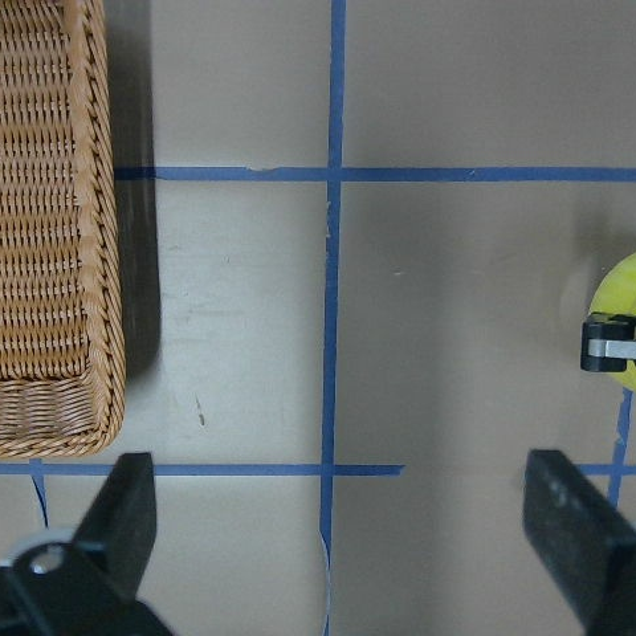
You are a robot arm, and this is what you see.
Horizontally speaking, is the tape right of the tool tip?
yes
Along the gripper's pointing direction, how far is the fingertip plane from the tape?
26.3 centimeters
